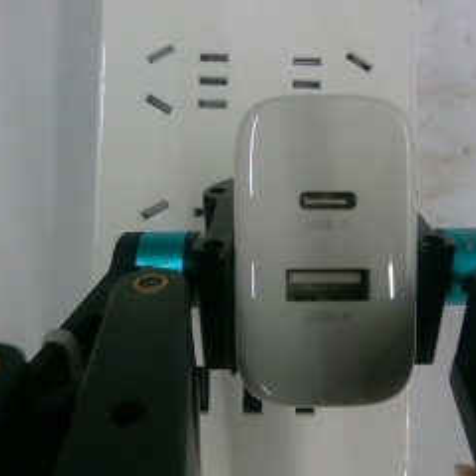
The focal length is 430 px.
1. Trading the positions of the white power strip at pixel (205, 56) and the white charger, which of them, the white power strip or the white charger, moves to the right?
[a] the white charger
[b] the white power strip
b
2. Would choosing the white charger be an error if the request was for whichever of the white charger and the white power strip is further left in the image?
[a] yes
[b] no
a
